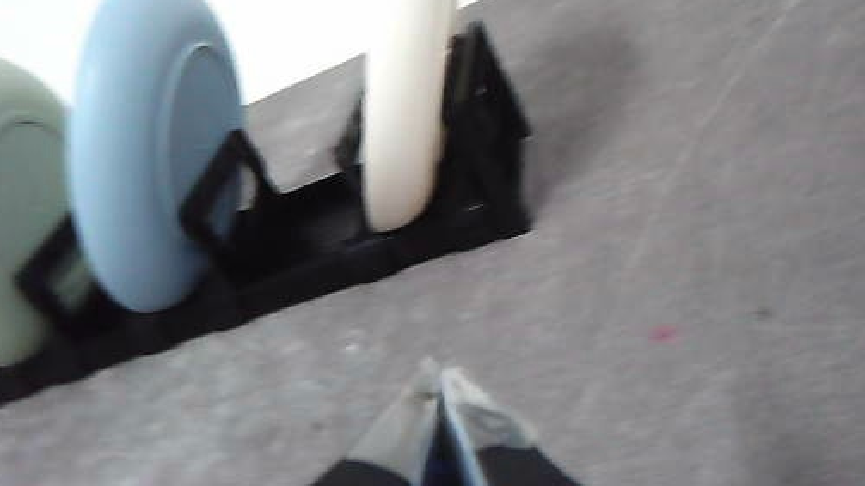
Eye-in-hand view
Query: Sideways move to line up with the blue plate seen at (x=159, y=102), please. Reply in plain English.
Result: Should be 13.7 centimetres left.
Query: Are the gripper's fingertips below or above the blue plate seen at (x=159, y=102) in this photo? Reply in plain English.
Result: The gripper's fingertips appear below the blue plate seen at (x=159, y=102) in the photo.
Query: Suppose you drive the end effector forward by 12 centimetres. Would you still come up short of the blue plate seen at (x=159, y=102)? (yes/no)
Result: yes
